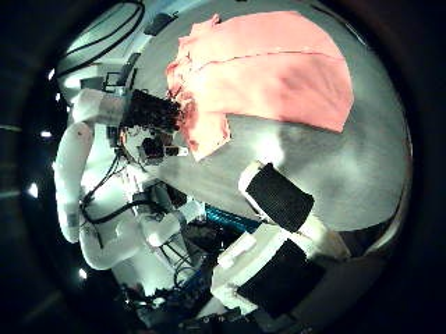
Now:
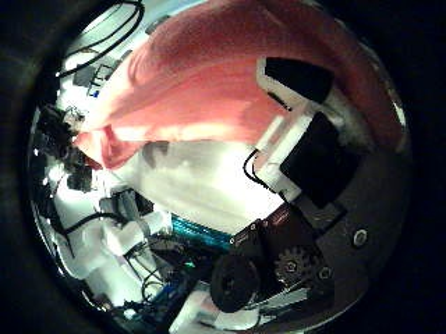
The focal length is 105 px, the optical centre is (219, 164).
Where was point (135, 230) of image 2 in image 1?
[173, 221]
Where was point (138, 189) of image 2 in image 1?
[169, 182]
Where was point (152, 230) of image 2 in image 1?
[188, 220]
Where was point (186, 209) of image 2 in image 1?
[219, 199]
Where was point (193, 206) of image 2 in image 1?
[225, 196]
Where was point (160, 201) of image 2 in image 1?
[194, 192]
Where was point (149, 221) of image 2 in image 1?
[185, 212]
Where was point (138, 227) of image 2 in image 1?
[175, 218]
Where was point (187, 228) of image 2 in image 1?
[219, 216]
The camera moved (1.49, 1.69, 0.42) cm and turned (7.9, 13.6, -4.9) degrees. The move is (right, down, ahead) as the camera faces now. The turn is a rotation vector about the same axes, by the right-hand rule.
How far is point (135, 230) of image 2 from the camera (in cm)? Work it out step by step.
In image 1: (173, 221)
Lens distortion: too large to triangulate
Estimated depth ≈ 30.8 cm
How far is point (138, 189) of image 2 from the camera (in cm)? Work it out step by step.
In image 1: (169, 182)
Lens distortion: too large to triangulate
Estimated depth ≈ 42.5 cm
